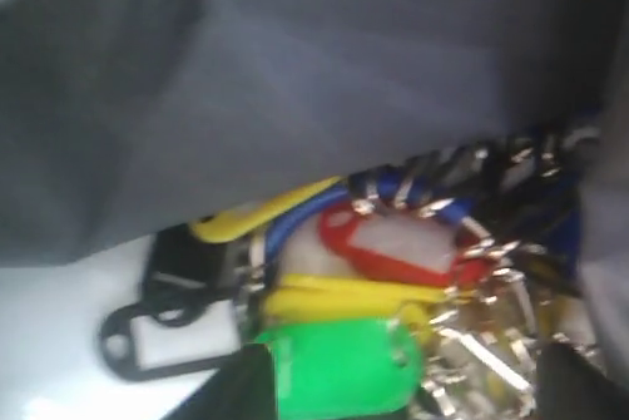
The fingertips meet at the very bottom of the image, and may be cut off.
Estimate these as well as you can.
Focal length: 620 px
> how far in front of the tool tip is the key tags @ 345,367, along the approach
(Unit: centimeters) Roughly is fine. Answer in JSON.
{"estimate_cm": 3}
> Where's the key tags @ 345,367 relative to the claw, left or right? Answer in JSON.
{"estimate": "left"}
